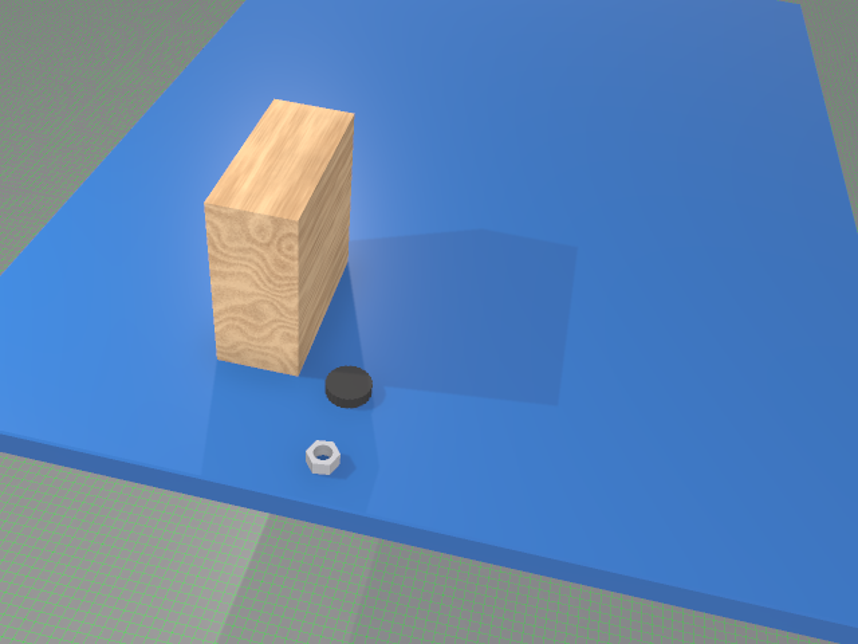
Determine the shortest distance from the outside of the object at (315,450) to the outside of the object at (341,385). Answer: 2.1 in
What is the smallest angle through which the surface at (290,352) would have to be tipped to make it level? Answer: 90°
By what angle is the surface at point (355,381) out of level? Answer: 0°
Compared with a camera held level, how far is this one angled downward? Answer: 42°
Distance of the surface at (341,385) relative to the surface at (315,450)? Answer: 3.1 in
